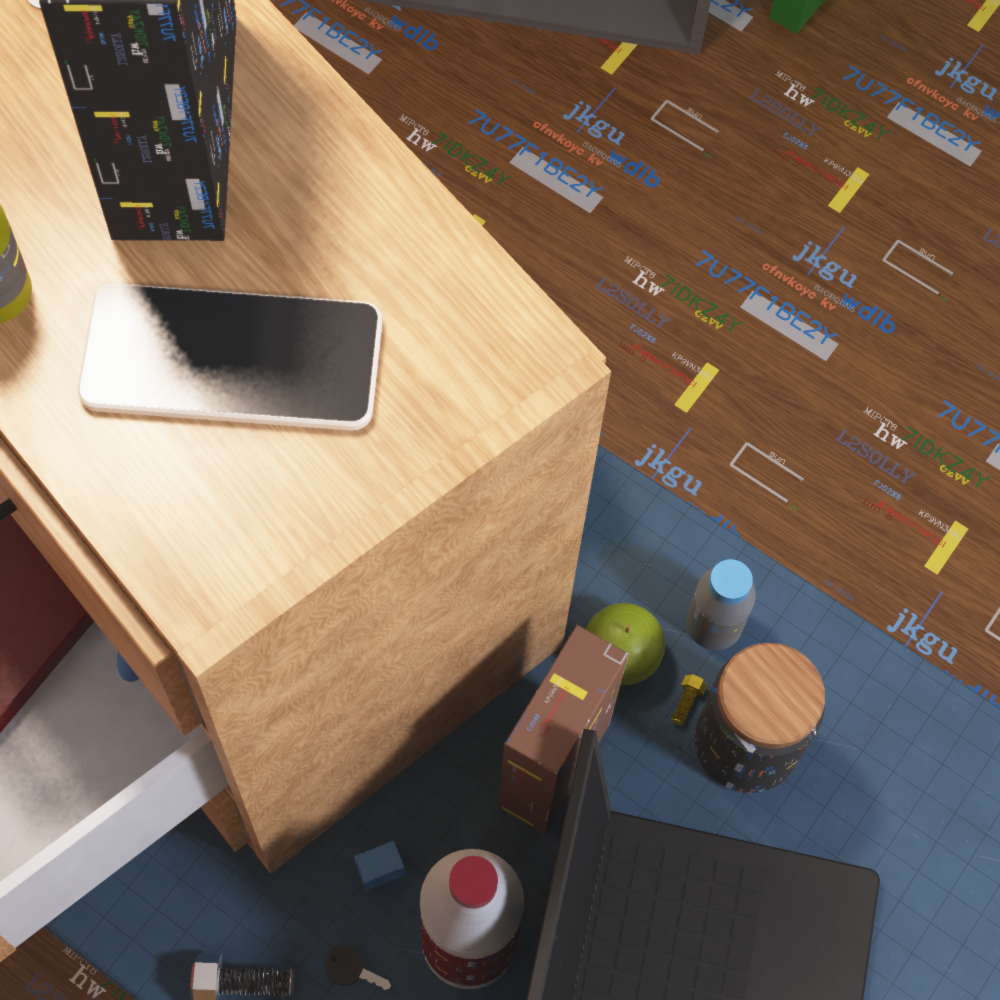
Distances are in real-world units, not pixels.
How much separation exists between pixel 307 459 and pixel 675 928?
523 millimetres

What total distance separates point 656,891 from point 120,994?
996mm

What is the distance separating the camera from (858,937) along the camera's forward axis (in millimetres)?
1343

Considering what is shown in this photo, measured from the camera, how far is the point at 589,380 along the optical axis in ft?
3.352

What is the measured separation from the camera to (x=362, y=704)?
1.189 m

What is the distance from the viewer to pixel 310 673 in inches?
42.12

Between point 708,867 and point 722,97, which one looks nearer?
point 708,867

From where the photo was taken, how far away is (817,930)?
134.4 cm

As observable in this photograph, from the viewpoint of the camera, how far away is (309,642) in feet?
3.370

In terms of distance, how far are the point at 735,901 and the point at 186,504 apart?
1.862 feet

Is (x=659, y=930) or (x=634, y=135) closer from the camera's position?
(x=659, y=930)

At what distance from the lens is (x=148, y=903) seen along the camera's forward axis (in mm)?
1350

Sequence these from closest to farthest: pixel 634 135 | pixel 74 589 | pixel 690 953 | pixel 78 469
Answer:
pixel 78 469
pixel 74 589
pixel 690 953
pixel 634 135

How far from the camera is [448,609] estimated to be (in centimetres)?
115.9

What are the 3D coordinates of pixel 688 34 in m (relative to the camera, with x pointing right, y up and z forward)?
(0.266, 0.656, 2.672)

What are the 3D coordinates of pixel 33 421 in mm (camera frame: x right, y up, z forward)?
(-247, 42, 1003)

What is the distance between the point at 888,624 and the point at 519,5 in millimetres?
1024
